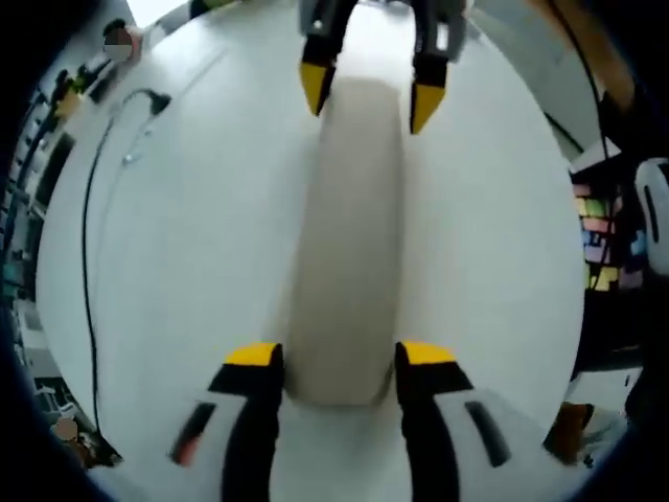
Give the pixel coordinates of a white round desk. It may not be in the frame, in which case answer 'NOT_FOUND'.

(199, 230)

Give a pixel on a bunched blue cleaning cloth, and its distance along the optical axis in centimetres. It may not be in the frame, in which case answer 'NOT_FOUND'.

NOT_FOUND

